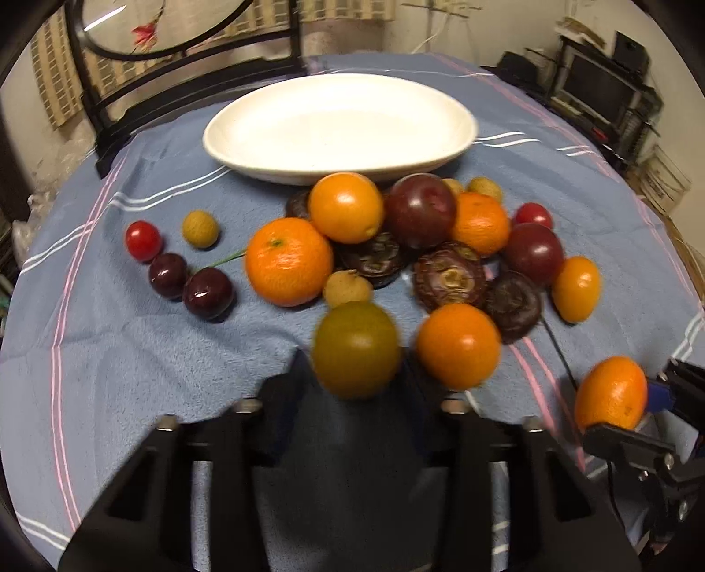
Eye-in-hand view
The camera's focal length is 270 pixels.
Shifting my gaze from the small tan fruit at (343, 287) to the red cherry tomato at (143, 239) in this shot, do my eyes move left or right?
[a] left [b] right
a
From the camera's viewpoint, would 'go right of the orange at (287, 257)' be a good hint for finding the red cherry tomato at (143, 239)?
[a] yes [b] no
b
